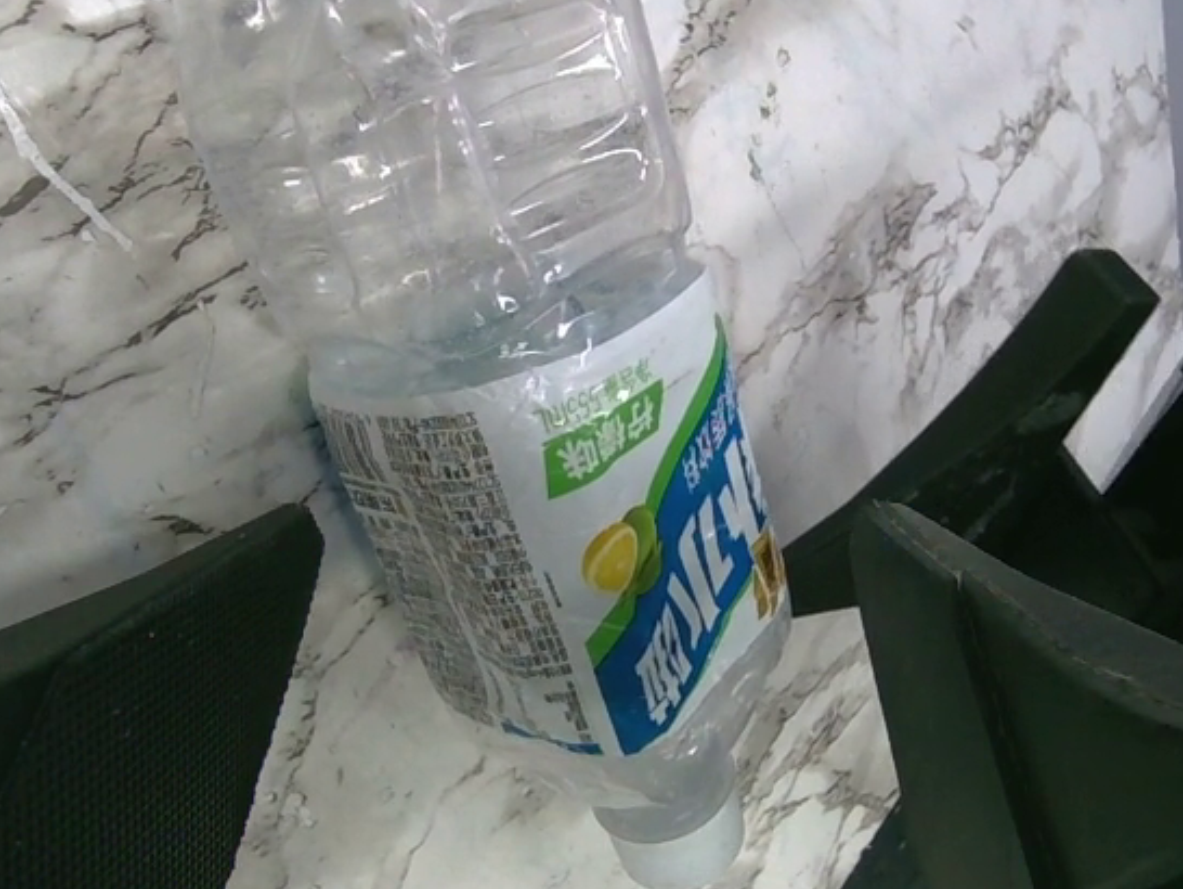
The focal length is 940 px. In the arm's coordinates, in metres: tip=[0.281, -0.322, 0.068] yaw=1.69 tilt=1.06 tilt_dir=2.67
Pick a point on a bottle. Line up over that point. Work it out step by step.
Bottle: pixel (525, 419)
Where the gripper would land: (582, 523)
Error right in the image ≈ -0.013 m
Error up in the image ≈ 0.018 m
Image right, in the arm's axes = (cos(yaw), sin(yaw)) = (cos(1.69), sin(1.69)) = (-0.119, 0.993)
Image up, in the arm's axes = (-sin(yaw), cos(yaw)) = (-0.993, -0.119)
Move = error right × image right + error up × image up = -0.013 × (-0.119, 0.993) + 0.018 × (-0.993, -0.119) = (-0.016, -0.015) m
Goal = tip + move = (0.281, -0.322) + (-0.016, -0.015) = (0.265, -0.337) m
Distance to move = √((-0.016)² + (-0.015)²) = 0.022 m
Lined up already (within 0.02 m)? 0.022 ≥ 0.02, so no
